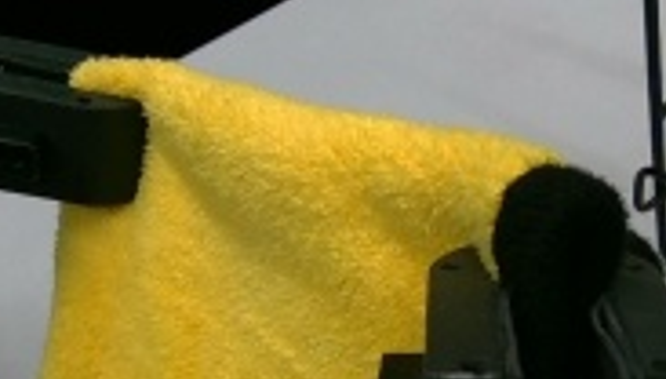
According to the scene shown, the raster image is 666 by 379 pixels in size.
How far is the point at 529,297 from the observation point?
0.277 ft

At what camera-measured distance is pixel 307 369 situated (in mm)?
156

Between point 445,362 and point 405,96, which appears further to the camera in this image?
point 405,96

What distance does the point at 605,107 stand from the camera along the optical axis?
357 mm

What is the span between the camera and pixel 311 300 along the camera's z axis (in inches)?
6.03

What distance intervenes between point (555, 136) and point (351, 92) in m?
0.123

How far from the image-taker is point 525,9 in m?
0.447

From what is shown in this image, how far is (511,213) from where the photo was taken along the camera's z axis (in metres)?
0.090

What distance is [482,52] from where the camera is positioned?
0.424m

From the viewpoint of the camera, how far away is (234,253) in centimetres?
16.5

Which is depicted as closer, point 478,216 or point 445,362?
point 445,362

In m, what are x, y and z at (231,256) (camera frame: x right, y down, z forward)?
(-0.020, 0.014, 0.166)

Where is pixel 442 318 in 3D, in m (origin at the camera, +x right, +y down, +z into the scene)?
(0.012, 0.014, 0.084)

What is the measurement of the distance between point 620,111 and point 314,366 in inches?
9.79

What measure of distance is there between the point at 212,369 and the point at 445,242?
77 millimetres

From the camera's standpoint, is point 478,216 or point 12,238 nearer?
point 478,216

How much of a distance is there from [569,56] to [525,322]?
34.0cm

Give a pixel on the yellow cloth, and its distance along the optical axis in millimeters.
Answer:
(242,297), 166 millimeters
